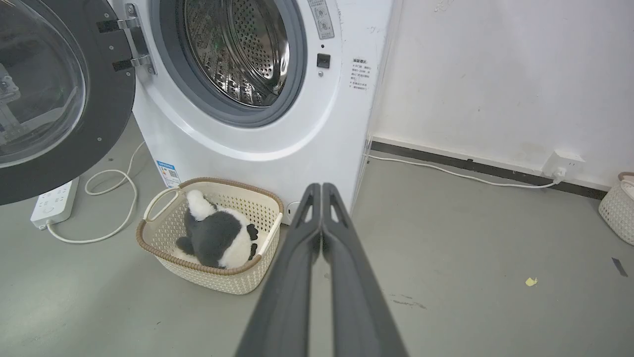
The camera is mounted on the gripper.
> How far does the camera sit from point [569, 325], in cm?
About 54.0 centimetres.
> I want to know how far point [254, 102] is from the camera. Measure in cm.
About 55.9 centimetres.
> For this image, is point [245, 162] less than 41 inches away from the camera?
Yes.
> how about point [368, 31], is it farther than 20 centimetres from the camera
Yes.
